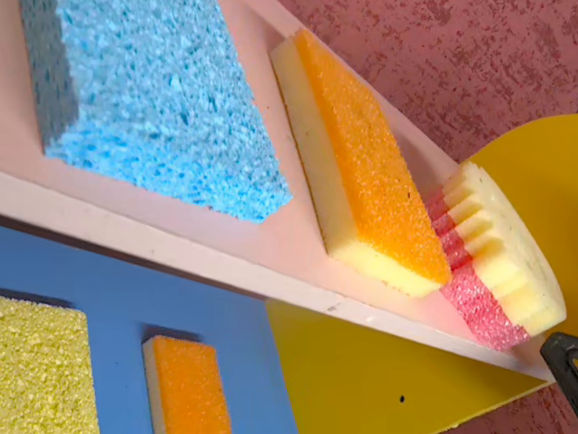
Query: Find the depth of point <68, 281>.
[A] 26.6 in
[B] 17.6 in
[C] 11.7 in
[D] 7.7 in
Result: B
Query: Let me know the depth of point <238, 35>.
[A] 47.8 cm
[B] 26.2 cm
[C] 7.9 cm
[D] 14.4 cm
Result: B
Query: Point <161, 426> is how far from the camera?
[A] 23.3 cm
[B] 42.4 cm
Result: B
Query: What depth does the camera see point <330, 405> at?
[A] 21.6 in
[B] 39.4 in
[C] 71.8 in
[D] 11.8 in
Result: A
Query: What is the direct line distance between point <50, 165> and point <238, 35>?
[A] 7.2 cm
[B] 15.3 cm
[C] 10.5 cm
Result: B
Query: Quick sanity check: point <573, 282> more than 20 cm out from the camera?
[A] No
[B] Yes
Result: B
